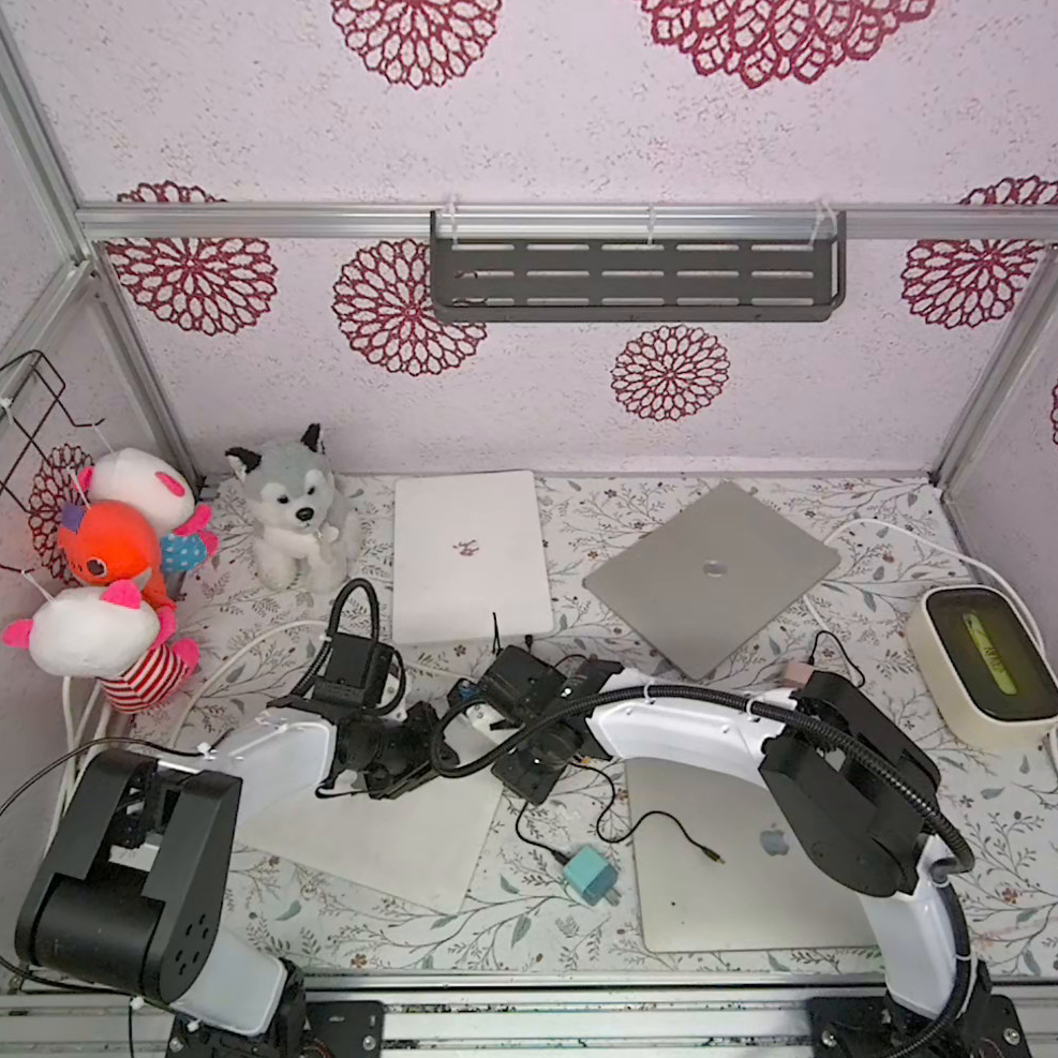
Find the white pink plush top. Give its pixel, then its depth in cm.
(142, 478), 95.2 cm
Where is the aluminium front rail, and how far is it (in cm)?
(447, 1045), 76.9 cm
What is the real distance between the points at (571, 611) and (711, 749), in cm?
50.6
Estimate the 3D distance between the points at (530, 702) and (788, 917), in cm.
36.6
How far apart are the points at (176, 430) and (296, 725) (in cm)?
71.6
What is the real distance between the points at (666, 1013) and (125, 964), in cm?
54.7
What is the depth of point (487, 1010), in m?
0.785
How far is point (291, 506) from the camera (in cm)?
97.3
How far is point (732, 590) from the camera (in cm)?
109.9
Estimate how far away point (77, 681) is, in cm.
88.0
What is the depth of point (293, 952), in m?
0.812
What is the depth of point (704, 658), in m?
1.028
